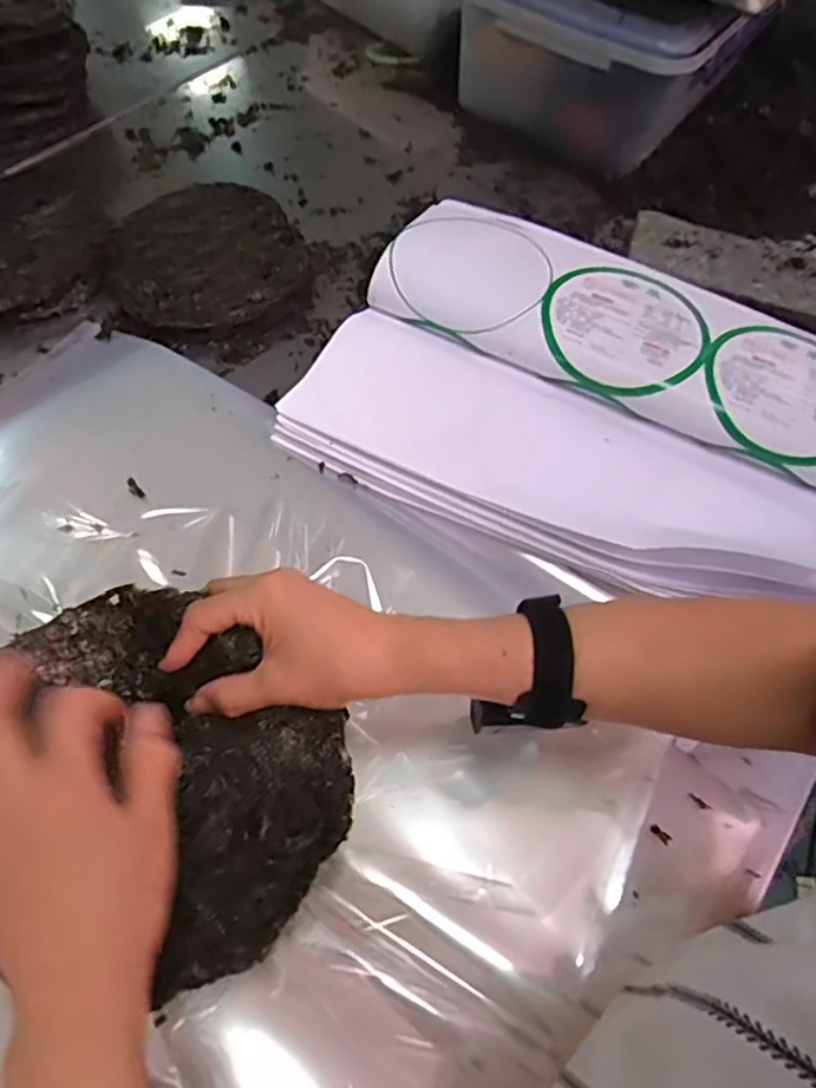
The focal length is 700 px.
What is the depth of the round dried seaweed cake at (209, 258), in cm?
71.6
